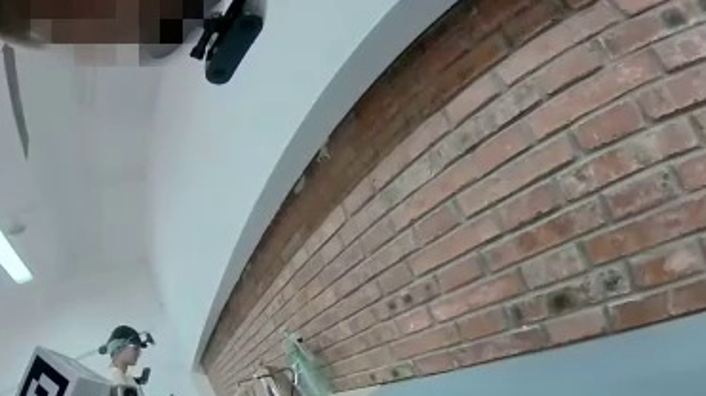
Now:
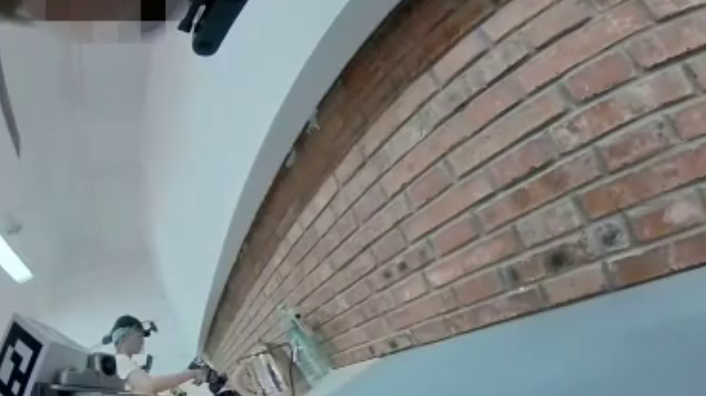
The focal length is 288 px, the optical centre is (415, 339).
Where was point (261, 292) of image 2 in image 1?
[263, 312]
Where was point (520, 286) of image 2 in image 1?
[523, 325]
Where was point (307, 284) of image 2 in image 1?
[310, 309]
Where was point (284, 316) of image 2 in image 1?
[285, 339]
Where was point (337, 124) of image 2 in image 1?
[349, 155]
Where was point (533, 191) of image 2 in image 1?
[540, 235]
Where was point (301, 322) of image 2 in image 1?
[303, 346]
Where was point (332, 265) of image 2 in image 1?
[336, 292]
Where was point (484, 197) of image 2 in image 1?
[491, 238]
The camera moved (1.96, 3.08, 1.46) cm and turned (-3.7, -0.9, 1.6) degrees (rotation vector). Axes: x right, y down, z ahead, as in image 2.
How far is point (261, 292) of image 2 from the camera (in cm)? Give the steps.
Same point in image 1: (263, 312)
Lens distortion: too large to triangulate
Depth by eye ≈ 125.2 cm
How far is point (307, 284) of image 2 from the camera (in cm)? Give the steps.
Same point in image 1: (310, 309)
Lens distortion: small
Without the rotation = (310, 309) rotated by (3.7, 0.9, -1.6) degrees = (313, 293)
Parallax in y = 293 − 284 = 9 px, too small to triangulate
Depth by eye ≈ 97.0 cm
